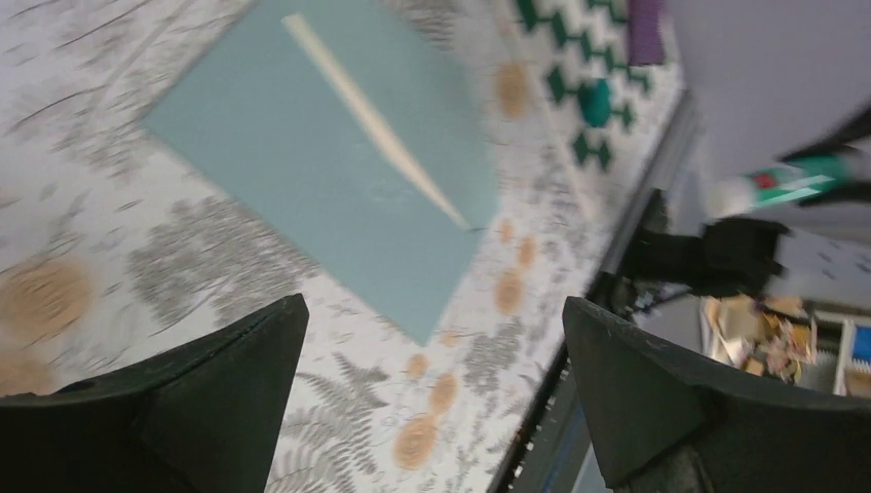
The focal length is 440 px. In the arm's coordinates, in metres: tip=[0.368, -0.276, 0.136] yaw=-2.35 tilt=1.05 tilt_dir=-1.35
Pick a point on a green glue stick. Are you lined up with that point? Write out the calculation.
Green glue stick: at (742, 194)
Going straight down, the gripper lands at: (274, 276)
Error right in the picture ≈ 0.155 m
Error up in the picture ≈ 0.044 m
Picture right, in the arm's axes = (cos(yaw), sin(yaw)) = (cos(-2.35), sin(-2.35)) = (-0.703, -0.711)
Picture up, in the arm's axes = (-sin(yaw), cos(yaw)) = (0.711, -0.703)
Move = error right · picture right + error up · picture up = 0.155 · (-0.703, -0.711) + 0.044 · (0.711, -0.703) = (-0.078, -0.141) m
New position = tip + move = (0.368, -0.276) + (-0.078, -0.141) = (0.290, -0.417) m
Length of the move = √((-0.078)² + (-0.141)²) = 0.161 m
Lined up (within 0.02 m)? 0.161 ≥ 0.02, so no
